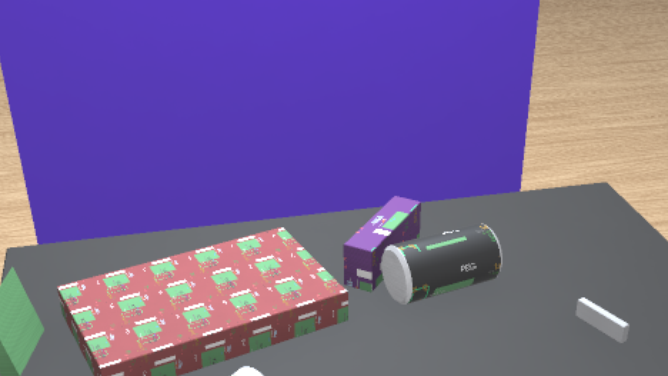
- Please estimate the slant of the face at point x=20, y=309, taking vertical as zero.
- 13 deg
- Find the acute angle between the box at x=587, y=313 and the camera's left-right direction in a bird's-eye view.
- 55 deg
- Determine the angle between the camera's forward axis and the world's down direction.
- 63 deg
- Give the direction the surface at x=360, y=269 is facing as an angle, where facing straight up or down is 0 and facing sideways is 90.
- 90 deg
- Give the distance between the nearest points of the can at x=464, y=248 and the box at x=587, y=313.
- 9.3 centimetres
